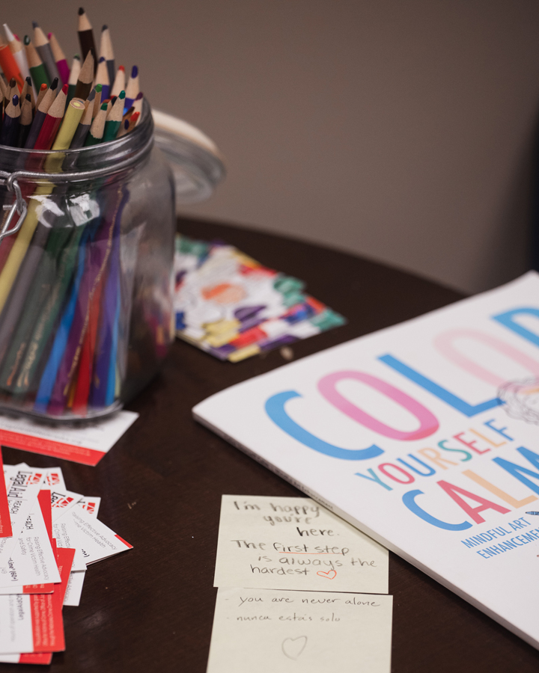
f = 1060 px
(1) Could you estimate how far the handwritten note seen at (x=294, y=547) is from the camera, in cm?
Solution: 46 centimeters
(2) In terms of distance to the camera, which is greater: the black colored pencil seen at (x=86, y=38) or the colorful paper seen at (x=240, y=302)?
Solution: the colorful paper
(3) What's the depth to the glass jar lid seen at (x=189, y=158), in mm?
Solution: 591 millimeters
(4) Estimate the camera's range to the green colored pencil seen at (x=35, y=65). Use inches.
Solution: 20 inches
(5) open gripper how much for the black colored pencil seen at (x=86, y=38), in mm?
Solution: 7 millimeters
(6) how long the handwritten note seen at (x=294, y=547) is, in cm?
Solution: 7 centimeters
